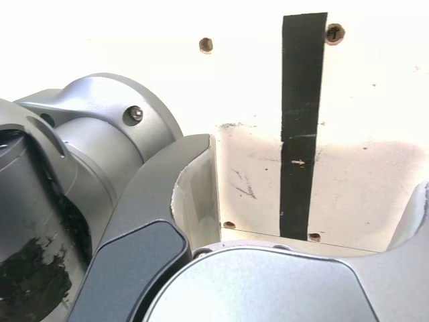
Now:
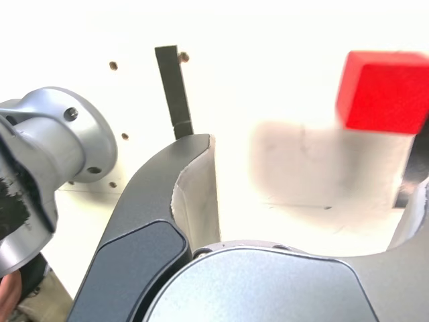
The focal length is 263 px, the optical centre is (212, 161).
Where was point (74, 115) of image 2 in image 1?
[137, 116]
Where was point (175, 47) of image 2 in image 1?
[323, 15]
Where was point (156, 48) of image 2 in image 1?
[286, 17]
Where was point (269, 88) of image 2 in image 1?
out of view
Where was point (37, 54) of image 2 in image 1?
[90, 25]
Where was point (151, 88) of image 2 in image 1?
[261, 83]
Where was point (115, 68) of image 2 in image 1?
[207, 49]
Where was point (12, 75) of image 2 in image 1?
[51, 56]
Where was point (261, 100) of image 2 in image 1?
out of view
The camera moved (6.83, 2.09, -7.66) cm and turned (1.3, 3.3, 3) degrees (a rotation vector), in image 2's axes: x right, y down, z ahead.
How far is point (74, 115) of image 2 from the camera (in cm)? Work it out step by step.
Match in image 1: (137, 116)
Lens distortion: small
With the camera's turn undone = (137, 116) rotated by (-1.3, -3.3, -3) degrees = (118, 126)
Shift in x = 118 - 74 = 44 px
Pixels from centre = 118 - 212 = -94 px
Depth = (focal length · move right - pixels from centre · move ahead) / shift = (263 · 6.83 - (-94) · (-7.66)) / 44 = (1796.29 - 720.04) / 44 = 1076.25 / 44 = 24.5 cm
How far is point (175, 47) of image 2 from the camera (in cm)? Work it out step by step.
Match in image 1: (323, 15)
Lens distortion: small
With the camera's turn undone = (323, 15) rotated by (-1.3, -3.3, -3) degrees = (297, 21)
Shift in x = 297 - 175 = 122 px
Pixels from centre = 297 - 212 = 85 px
Depth = (focal length · move right - pixels from centre · move ahead) / shift = (263 · 6.83 - 85 · (-7.66)) / 122 = (1796.29 - (-651.1)) / 122 = 2447.39 / 122 = 20.1 cm
